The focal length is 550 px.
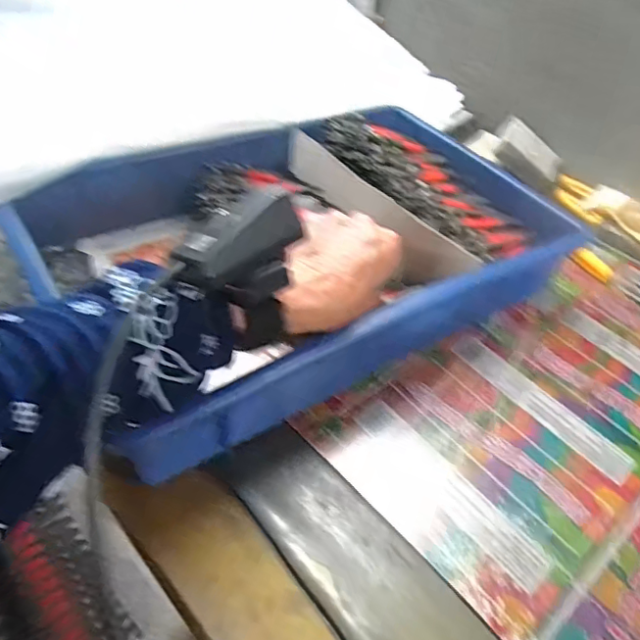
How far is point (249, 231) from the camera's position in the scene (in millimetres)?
273

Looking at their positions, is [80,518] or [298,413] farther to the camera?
[80,518]

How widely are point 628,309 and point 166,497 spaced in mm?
442

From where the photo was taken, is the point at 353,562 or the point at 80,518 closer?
the point at 353,562

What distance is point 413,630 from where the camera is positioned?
305mm

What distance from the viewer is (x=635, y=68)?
585mm

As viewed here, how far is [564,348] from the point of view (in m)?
0.472

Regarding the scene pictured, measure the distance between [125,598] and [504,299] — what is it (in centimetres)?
51.1

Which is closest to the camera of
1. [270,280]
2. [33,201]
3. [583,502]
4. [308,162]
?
[270,280]

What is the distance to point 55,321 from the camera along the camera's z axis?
0.253 m

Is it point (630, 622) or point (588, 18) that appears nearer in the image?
point (630, 622)

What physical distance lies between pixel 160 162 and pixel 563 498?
42.0 cm

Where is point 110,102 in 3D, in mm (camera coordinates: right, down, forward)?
(-306, -318, 810)

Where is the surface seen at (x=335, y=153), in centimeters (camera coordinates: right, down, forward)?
(1.6, -16.6, 54.2)

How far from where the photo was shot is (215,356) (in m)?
0.290

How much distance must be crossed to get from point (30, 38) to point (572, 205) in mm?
700

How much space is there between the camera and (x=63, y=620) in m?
0.615

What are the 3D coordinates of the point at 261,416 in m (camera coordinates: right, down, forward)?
(-0.038, 0.063, 0.365)

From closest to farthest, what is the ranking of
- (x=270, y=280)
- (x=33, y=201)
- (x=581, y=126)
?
(x=270, y=280) < (x=33, y=201) < (x=581, y=126)

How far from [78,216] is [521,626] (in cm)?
44.3

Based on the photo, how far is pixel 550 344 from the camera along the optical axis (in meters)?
0.473

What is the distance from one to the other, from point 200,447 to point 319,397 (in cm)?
9.6

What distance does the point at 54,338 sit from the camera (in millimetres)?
251
